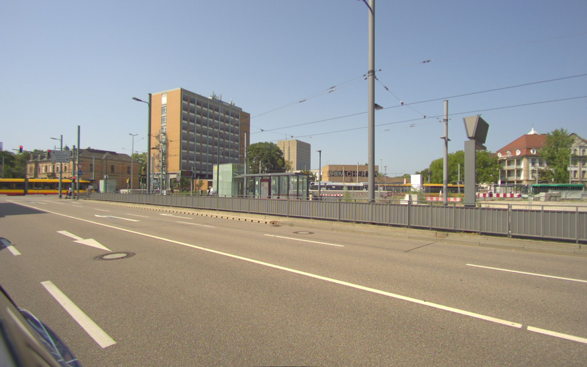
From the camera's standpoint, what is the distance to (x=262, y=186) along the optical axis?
30.9 meters

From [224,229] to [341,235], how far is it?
4.37m

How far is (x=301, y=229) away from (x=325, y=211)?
1306mm

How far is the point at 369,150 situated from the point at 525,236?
5418 millimetres

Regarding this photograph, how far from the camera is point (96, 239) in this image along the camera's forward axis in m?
8.58

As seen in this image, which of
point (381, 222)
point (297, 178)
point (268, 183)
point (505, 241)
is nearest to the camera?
point (505, 241)

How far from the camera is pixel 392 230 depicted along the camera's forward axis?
1075cm

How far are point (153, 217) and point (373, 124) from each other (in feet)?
39.6

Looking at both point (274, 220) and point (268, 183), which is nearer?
point (274, 220)

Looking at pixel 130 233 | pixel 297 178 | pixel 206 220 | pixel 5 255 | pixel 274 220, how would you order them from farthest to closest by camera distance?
pixel 297 178
pixel 206 220
pixel 274 220
pixel 130 233
pixel 5 255

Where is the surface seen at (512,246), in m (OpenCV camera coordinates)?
(5.89, 1.63, 8.05)

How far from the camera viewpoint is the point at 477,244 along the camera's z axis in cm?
862

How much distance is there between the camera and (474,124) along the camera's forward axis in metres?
9.50

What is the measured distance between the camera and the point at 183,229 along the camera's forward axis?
1122 centimetres

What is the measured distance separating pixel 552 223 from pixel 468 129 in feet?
10.9

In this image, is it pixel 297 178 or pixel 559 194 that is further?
pixel 559 194

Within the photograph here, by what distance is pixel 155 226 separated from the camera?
12.1m

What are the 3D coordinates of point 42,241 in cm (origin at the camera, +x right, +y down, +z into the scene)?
(-684, 159, 847)

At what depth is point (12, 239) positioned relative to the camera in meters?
8.82

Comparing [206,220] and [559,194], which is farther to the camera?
[559,194]

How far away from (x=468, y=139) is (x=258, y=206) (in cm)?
971

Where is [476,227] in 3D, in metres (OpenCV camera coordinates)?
(5.62, 1.30, 9.14)

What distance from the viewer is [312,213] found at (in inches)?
523
